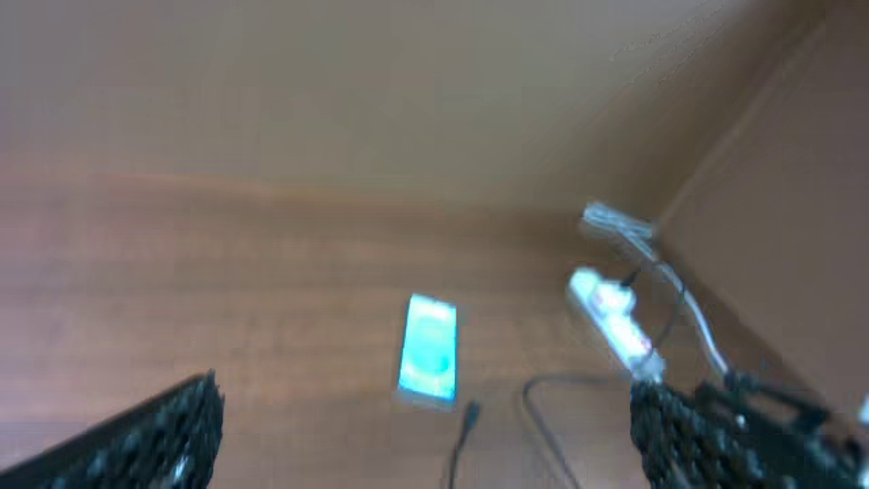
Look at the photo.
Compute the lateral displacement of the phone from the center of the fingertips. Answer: Relative to the jaws, the side-to-side position of the phone is 1.0 cm to the left.
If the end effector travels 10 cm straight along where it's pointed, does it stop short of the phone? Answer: Yes
